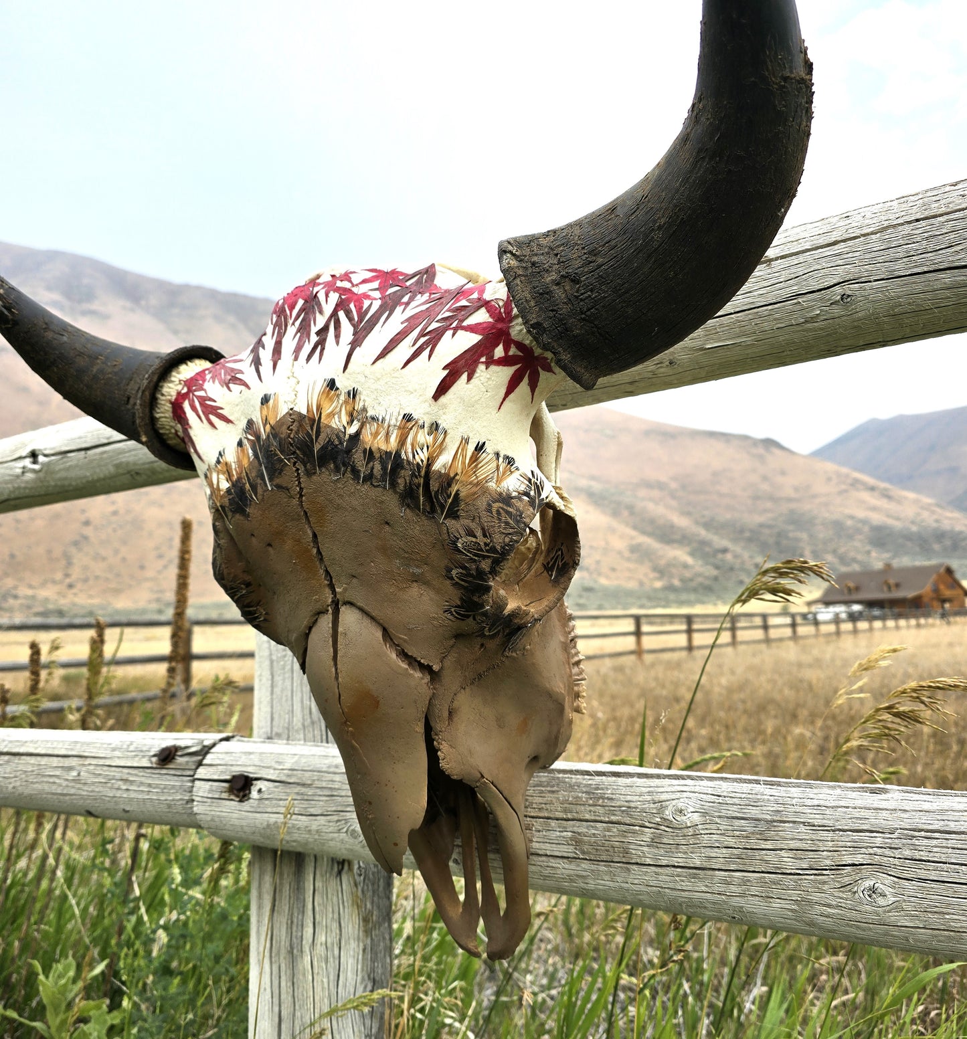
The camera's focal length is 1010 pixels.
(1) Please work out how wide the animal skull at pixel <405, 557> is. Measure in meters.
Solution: My estimate is 0.252 m.
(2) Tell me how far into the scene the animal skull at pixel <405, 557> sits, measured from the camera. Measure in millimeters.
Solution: Depth: 703 mm.
